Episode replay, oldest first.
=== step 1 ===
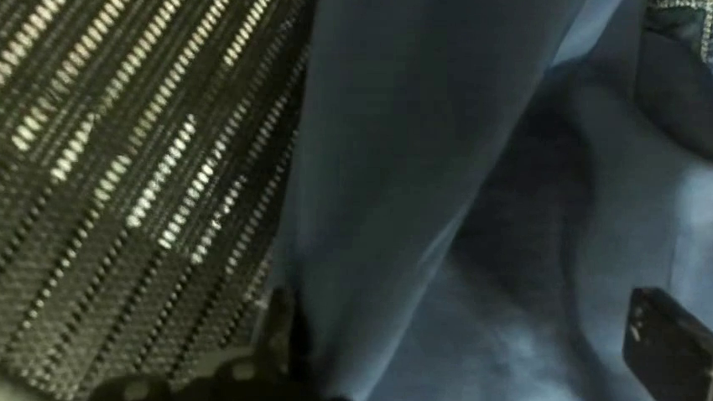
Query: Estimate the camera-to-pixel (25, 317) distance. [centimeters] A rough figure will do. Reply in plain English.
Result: Around 13 cm.
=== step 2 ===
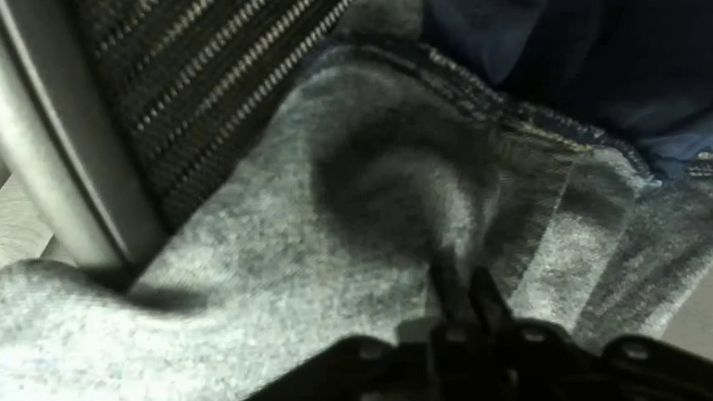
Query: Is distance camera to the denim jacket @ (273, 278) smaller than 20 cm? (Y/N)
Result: Y
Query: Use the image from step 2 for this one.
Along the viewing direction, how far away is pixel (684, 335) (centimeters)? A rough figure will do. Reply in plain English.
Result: That's 174 cm.
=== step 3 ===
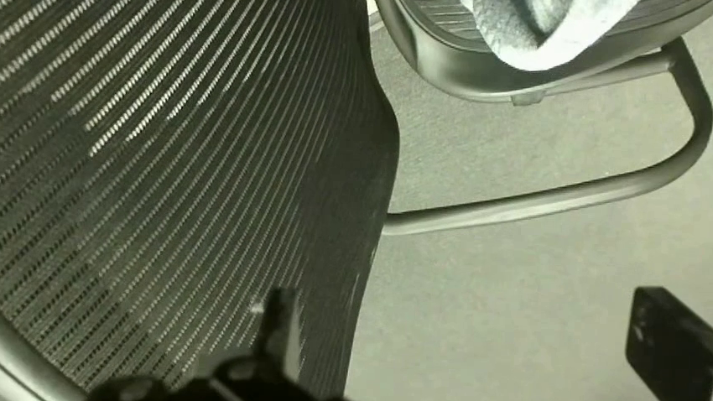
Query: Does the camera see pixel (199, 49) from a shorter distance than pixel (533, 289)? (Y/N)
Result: Y
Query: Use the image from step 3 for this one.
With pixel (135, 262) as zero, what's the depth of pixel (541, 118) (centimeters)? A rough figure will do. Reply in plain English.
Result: 118 cm behind.
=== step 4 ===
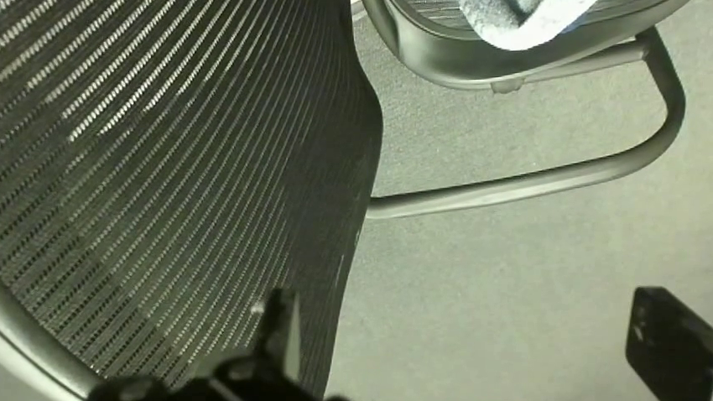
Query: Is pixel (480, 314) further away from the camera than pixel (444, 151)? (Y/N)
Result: Y
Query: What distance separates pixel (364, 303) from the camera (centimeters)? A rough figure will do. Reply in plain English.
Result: The camera is 200 cm from pixel (364, 303).
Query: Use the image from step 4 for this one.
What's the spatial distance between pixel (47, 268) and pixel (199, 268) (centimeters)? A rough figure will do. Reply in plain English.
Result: It's about 10 cm.
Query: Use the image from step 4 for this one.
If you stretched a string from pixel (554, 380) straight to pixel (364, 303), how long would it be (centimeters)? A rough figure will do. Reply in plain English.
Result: They're about 98 cm apart.
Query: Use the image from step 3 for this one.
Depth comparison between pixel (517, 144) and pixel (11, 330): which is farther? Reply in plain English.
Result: Pixel (517, 144) is further away.
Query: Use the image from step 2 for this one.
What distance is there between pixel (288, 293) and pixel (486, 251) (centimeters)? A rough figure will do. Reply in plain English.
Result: About 7 cm.
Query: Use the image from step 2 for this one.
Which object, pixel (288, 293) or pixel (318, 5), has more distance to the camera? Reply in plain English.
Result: Pixel (318, 5) is the more distant one.
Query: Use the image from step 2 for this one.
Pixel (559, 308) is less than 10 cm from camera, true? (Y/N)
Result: N
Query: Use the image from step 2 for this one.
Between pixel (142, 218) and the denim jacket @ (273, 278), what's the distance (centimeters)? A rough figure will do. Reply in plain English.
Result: It's about 4 cm.
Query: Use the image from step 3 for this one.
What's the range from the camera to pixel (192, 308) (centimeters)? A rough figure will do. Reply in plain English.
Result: Close to 35 cm.
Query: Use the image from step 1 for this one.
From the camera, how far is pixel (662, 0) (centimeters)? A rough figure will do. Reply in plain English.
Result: Close to 29 cm.
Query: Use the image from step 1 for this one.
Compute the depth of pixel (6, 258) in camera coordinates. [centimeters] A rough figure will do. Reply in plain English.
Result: Depth: 12 cm.
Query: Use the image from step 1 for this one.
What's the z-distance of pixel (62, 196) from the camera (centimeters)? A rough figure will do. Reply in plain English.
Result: About 13 cm.
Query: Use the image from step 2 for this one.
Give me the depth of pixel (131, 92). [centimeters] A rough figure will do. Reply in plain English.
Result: I'd say 15 cm.
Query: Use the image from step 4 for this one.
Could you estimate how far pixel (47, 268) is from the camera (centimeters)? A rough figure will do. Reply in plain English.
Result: I'd estimate 26 cm.
